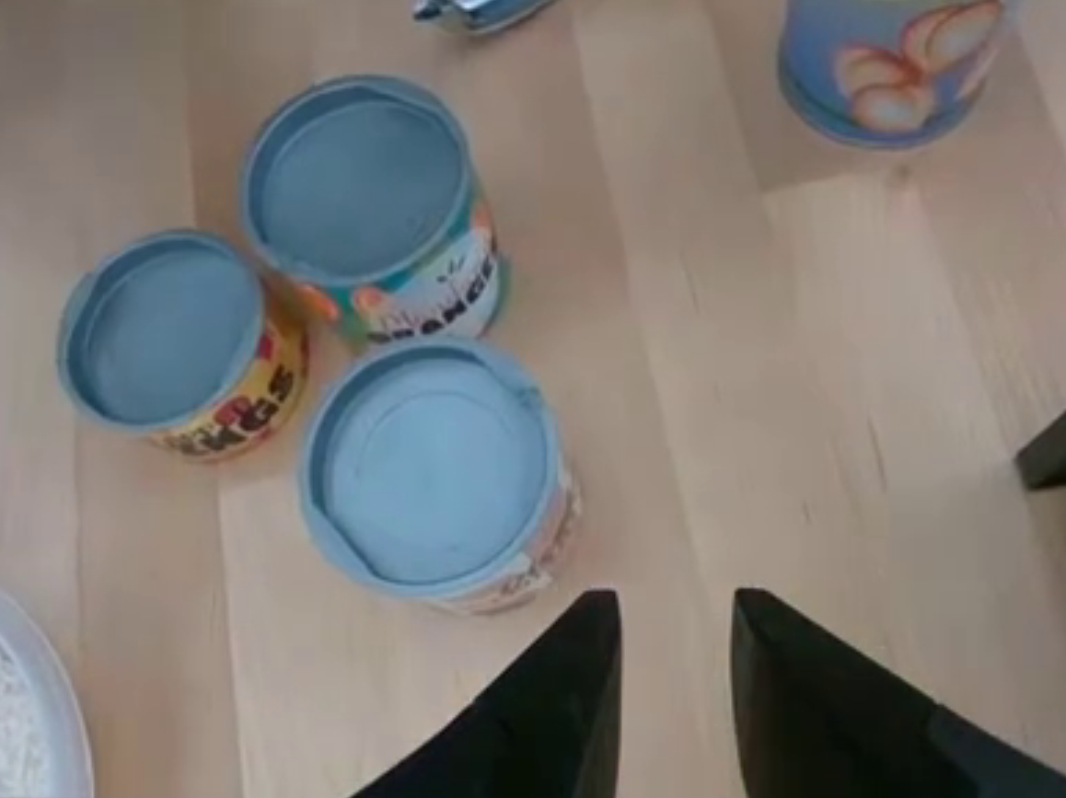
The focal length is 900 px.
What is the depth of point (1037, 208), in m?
0.273
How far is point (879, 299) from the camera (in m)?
0.272
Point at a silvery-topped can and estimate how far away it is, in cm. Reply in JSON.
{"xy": [896, 28], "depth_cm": 23.7}
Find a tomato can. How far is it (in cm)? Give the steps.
Position in the image: (183, 349)
Endpoints: (101, 262), (253, 445)
Size in the image = sqrt((253 - 101)^2 + (445 - 262)^2) = 238 px
Actual size: about 7.1 cm
Distance from the camera = focal length * actual size / size in the image = 900 * 7.1 / 238 = 26.8 cm
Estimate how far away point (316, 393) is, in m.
0.285
